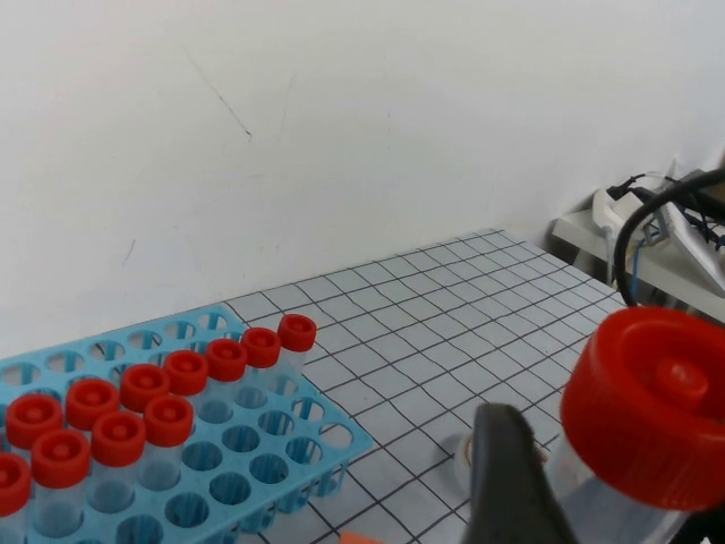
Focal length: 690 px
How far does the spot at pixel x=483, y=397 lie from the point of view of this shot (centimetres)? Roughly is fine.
69 centimeters
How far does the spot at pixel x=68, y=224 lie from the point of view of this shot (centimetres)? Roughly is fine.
55 centimeters
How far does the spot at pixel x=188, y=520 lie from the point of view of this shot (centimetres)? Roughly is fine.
44 centimeters
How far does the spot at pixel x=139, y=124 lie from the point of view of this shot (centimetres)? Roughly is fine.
55 centimeters
